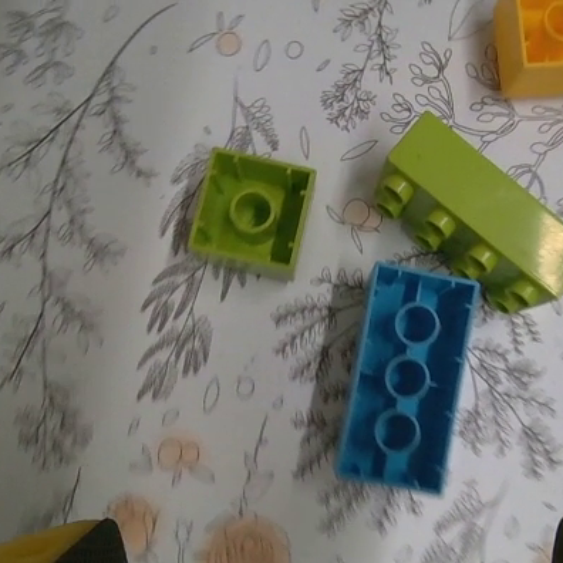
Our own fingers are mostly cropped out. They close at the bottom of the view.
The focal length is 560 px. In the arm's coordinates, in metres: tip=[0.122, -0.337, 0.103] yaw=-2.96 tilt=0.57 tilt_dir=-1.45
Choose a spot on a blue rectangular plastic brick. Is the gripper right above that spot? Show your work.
Blue rectangular plastic brick: at (408, 376)
Going straight down, the gripper lands at: (326, 478)
Gap right in the picture: about 0.024 m
Gap up in the picture: about 0.032 m
Picture right, in the arm's axes = (cos(yaw), sin(yaw)) = (cos(-2.96), sin(-2.96)) = (-0.984, -0.181)
Picture up, in the arm's axes = (-sin(yaw), cos(yaw)) = (0.181, -0.984)
Move = gap right * picture right + gap up * picture up = 0.024 * (-0.984, -0.181) + 0.032 * (0.181, -0.984) = (-0.018, -0.036) m
Target = tip + move = (0.122, -0.337) + (-0.018, -0.036) = (0.104, -0.373) m
Length of the move = sqrt((-0.018)^2 + (-0.036)^2) = 0.040 m
Lined up (within 0.02 m)? 0.040 >= 0.02, so no
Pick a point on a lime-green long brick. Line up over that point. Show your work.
Lime-green long brick: at (486, 215)
Going straight down, the gripper lands at: (326, 478)
Gap right in the picture: about 0.046 m
Gap up in the picture: about 0.077 m
Picture right, in the arm's axes = (cos(yaw), sin(yaw)) = (cos(-2.96), sin(-2.96)) = (-0.984, -0.181)
Picture up, in the arm's axes = (-sin(yaw), cos(yaw)) = (0.181, -0.984)
Move = gap right * picture right + gap up * picture up = 0.046 * (-0.984, -0.181) + 0.077 * (0.181, -0.984) = (-0.031, -0.084) m
Target = tip + move = (0.122, -0.337) + (-0.031, -0.084) = (0.091, -0.421) m
Length of the move = sqrt((-0.031)^2 + (-0.084)^2) = 0.090 m
Lined up before the move (within 0.02 m)? 0.090 >= 0.02, so no
